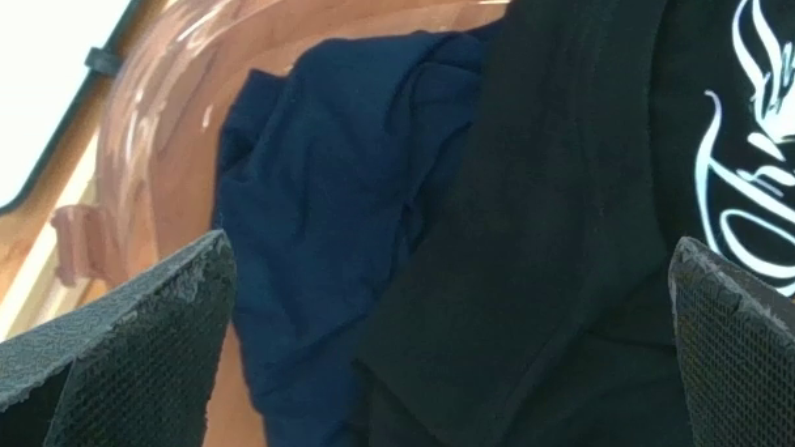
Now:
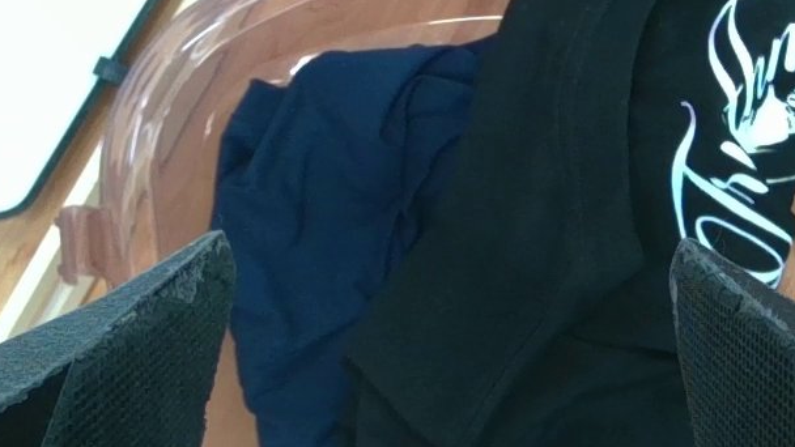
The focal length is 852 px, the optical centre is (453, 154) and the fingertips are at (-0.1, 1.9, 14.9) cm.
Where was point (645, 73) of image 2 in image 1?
[665, 61]
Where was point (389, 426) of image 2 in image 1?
[405, 430]
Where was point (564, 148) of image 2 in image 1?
[581, 140]
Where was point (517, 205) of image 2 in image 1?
[532, 200]
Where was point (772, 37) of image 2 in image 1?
out of view
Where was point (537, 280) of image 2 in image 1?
[556, 277]
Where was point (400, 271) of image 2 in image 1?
[409, 266]
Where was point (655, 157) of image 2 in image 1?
[678, 149]
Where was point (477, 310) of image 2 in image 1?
[494, 309]
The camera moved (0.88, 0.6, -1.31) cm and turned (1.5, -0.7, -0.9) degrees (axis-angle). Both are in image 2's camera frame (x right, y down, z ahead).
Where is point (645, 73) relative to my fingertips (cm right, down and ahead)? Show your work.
In image 1: (665, 61)
Lens distortion: small
Without the rotation = (665, 61) rotated by (-1.5, 0.7, 0.9) degrees = (677, 87)
Shift in x = 677 − 645 = 32 px
Pixels from centre = 677 − 453 = 224 px
Depth = (focal length × move right − pixels from centre × move ahead) / shift = (852 × 0.88 − 224 × (-1.31)) / 32 = (749.76 − (-293.44)) / 32 = 1043.2 / 32 = 32.6 cm
Right of the camera = (x − centre x) × depth / focal length = (645 − 453) × 32.6 / 852 = 7.3 cm
Down from the camera = (y − centre y) × depth / focal length = (73 − 154) × 32.6 / 852 = -3.1 cm
From the fingertips = (right, down, depth) − fingertips = (7.3, -3.1, 32.6) − (-0.1, 1.9, 14.9) = (7.4, -5.0, 17.7) cm
Would the fingertips close on that exact spot? no
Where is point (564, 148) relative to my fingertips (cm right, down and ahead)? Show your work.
In image 1: (581, 140)
Lens distortion: small
Without the rotation = (581, 140) rotated by (-1.5, 0.7, 0.9) degrees = (592, 164)
Shift in x = 592 − 564 = 28 px
Pixels from centre = 592 − 453 = 139 px
Depth = (focal length × move right − pixels from centre × move ahead) / shift = (852 × 0.88 − 139 × (-1.31)) / 28 = (749.76 − (-182.09)) / 28 = 931.85 / 28 = 33.3 cm
Right of the camera = (x − centre x) × depth / focal length = (564 − 453) × 33.3 / 852 = 4.3 cm
Down from the camera = (y − centre y) × depth / focal length = (148 − 154) × 33.3 / 852 = -0.2 cm
From the fingertips = (right, down, depth) − fingertips = (4.3, -0.2, 33.3) − (-0.1, 1.9, 14.9) = (4.4, -2.1, 18.4) cm
Would the fingertips close on that exact spot? no
